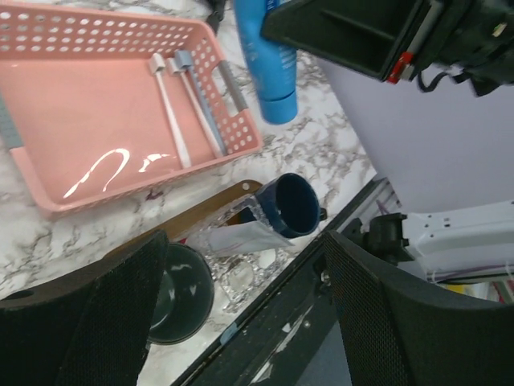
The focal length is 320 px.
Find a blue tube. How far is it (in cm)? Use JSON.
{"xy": [270, 60], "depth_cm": 19.7}
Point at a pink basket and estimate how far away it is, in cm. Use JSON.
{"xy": [86, 133], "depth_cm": 38.8}
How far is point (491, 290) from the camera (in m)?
1.121
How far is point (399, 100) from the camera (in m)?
0.753
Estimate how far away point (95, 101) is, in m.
0.406
